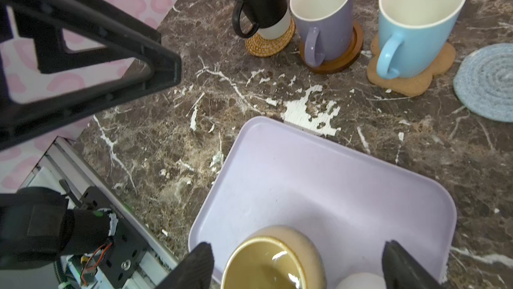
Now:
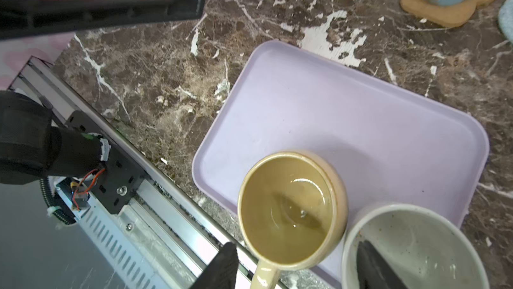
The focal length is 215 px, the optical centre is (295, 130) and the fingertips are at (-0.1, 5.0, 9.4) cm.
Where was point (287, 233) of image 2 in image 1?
out of view
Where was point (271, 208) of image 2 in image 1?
[255, 284]
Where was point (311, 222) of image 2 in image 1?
out of view
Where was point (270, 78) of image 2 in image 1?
[257, 151]
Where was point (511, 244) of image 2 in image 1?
out of view
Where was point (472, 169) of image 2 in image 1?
[444, 235]
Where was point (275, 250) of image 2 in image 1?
out of view
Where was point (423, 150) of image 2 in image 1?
[397, 216]
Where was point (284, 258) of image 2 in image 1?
out of view
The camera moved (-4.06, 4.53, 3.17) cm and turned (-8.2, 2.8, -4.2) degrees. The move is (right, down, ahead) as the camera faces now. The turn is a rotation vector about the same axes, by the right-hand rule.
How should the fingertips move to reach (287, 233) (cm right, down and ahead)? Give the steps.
Same point in image 1: out of view, so can't triangulate
Depth by eye ≈ 22.0 cm
Right of the camera ≈ -0.8 cm
Down from the camera ≈ 9.8 cm
From the fingertips = (right, down, depth) − fingertips = (-0.8, 9.8, 22.0) − (-0.1, 5.0, 9.4) = (-0.7, 4.8, 12.6) cm
Between the fingers? no
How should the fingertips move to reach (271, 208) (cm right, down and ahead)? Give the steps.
Same point in image 1: (255, 284)
Lens distortion: small
Corrected for the turn = (255, 284) rotated by (8.2, -2.8, 4.2) degrees = (239, 240)
Shift in x = 239 − 271 = -32 px
Pixels from centre = 239 − 295 = -56 px
Depth = (focal length × move right − pixels from centre × move ahead) ÷ shift = (215 × (-4.06) − (-56) × 3.17) ÷ (-32) = (-872.9 − (-177.52)) ÷ (-32) = -695.38 ÷ (-32) = 21.7 cm
Right of the camera ≈ -2.4 cm
Down from the camera ≈ 7.4 cm
From the fingertips = (right, down, depth) − fingertips = (-2.4, 7.4, 21.7) − (-0.1, 5.0, 9.4) = (-2.3, 2.4, 12.3) cm
Between the fingers? no
